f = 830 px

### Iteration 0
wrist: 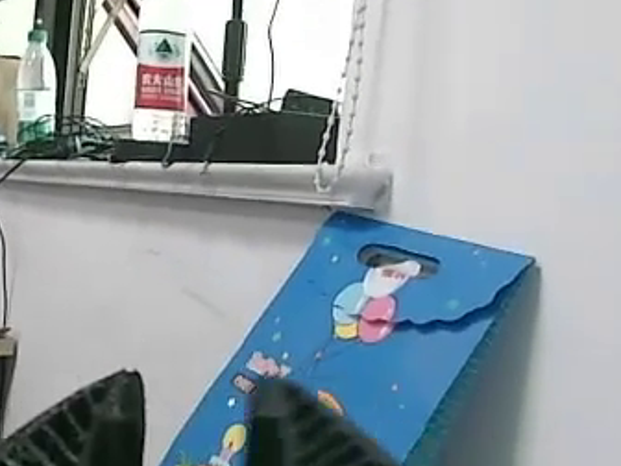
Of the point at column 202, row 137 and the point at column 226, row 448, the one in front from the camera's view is the point at column 226, row 448.
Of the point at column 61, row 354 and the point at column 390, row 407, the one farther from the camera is the point at column 61, row 354.
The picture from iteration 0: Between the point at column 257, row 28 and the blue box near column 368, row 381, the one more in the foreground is the blue box near column 368, row 381.
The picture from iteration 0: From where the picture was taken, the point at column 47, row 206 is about 1130 mm away.

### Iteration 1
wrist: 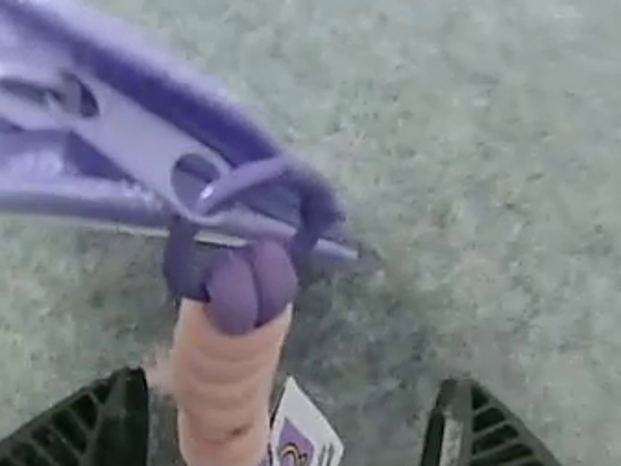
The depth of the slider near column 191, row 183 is 121 mm.
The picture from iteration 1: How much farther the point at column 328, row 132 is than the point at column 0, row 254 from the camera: 43 mm.
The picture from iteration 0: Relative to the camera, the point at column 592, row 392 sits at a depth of 518 mm.
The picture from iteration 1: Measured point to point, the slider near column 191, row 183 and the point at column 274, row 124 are 207 mm apart.
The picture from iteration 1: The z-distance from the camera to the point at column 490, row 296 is 274 mm.
